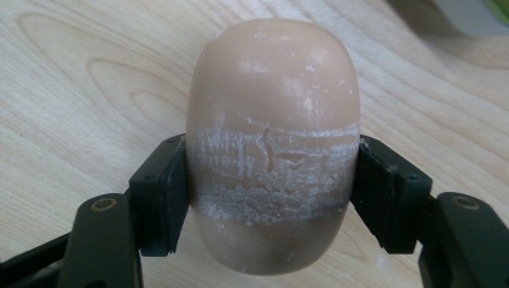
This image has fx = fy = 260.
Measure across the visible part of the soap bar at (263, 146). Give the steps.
True span ≈ 5.4 cm
Opposite edges: (186, 146), (358, 146)
Span in the image = 358 - 186 = 172 px
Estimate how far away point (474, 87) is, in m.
0.128
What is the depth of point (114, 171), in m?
0.127
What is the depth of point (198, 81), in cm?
7.8
